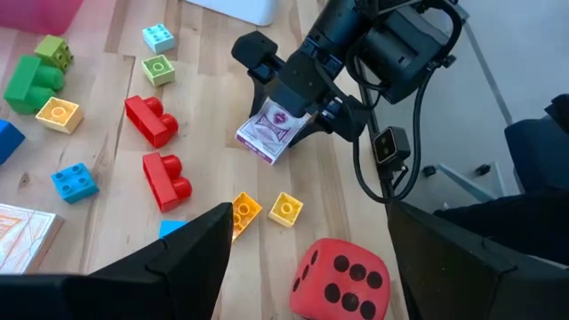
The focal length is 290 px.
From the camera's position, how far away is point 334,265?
0.926 ft

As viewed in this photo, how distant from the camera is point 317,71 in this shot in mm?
314

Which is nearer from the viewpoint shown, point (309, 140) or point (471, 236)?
point (471, 236)

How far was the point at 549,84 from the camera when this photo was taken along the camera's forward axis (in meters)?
2.280

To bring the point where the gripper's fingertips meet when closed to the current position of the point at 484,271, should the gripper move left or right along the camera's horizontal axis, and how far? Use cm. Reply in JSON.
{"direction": "right", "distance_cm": 3.3}

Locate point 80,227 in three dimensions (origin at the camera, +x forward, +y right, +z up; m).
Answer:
(0.309, -0.223, -0.070)

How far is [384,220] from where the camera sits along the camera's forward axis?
16.09 inches

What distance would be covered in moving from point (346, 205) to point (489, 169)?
158.0cm

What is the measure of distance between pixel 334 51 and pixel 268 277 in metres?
0.268

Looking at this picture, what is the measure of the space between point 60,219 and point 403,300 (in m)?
0.411

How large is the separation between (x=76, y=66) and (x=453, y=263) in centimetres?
48.2

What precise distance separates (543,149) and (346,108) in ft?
3.735

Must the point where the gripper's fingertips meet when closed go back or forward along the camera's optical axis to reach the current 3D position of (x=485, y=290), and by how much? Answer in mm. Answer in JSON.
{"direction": "back", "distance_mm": 48}

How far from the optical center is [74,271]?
29.0 centimetres

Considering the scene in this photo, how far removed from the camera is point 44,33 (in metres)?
0.394

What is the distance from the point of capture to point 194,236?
0.252 ft

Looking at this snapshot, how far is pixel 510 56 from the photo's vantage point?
7.610ft

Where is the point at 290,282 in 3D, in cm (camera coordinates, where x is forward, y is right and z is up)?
(34.1, 0.4, -14.2)

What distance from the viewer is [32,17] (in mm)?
386

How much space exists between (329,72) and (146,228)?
0.891ft

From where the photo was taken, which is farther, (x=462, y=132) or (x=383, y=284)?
(x=462, y=132)

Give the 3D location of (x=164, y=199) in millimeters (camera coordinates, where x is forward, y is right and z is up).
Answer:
(313, -134, -40)

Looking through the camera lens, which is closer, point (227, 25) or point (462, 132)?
point (227, 25)

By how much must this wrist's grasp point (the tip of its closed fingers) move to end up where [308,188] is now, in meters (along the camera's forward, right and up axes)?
(0.291, 0.020, -0.016)

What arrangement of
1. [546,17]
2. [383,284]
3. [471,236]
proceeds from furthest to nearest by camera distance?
[546,17], [383,284], [471,236]

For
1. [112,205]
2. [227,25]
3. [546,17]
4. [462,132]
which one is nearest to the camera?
[112,205]

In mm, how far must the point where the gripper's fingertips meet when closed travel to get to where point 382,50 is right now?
228
